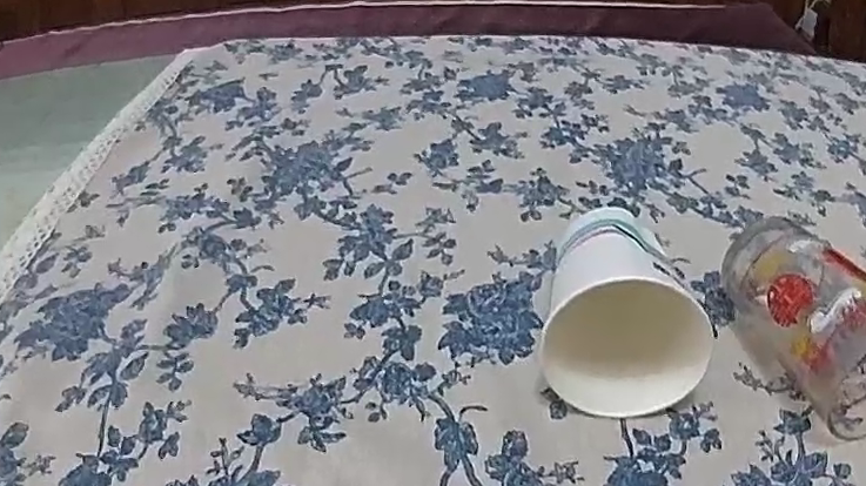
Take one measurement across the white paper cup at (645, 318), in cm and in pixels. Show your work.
True span ≈ 6.7 cm
Edges: (549, 301), (712, 331)
Span in the image = √((712 - 549)² + (331 - 301)²) = 166 px
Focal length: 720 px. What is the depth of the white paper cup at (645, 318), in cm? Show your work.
Depth = focal length × true span / span in the image = 720 × 6.7 / 166 = 29.1 cm
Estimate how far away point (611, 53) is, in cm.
69.0
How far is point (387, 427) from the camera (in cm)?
29.8
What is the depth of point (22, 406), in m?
0.29
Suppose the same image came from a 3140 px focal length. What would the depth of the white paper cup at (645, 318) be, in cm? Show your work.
Depth = focal length × true span / span in the image = 3140 × 6.7 / 166 = 126.7 cm
